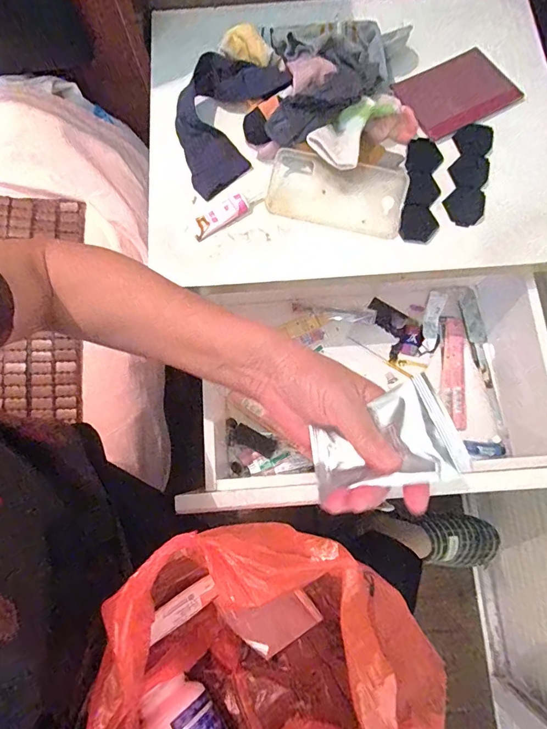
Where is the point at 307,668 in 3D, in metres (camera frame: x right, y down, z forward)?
(0.030, 0.272, 0.369)

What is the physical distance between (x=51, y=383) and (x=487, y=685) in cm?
106.9

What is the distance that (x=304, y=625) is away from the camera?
0.405m

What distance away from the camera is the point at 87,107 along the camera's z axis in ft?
2.098

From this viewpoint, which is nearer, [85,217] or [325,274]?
[325,274]

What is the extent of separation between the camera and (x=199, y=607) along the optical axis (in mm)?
375

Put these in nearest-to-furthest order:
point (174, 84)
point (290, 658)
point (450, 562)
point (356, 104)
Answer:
point (290, 658), point (356, 104), point (174, 84), point (450, 562)

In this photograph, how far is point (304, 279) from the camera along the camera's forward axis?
50.9 centimetres

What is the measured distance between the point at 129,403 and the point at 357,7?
687mm

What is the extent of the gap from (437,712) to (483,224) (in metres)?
0.496

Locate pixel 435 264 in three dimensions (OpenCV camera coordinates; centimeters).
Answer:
(19.8, -12.3, 50.5)

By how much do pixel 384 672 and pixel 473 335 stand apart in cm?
52.5

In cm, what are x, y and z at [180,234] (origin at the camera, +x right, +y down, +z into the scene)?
(-11.5, -16.3, 51.5)

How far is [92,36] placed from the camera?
24.23 inches

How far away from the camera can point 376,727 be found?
0.885 feet

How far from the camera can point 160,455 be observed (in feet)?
2.176

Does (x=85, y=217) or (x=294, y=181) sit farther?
(x=85, y=217)

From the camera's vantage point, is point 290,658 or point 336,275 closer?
point 290,658

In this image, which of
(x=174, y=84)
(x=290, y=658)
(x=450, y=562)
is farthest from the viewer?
(x=450, y=562)

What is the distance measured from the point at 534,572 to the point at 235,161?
0.888 metres

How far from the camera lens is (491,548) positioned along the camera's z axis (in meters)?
0.800

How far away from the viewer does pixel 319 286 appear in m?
0.521

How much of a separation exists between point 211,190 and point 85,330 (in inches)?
10.93
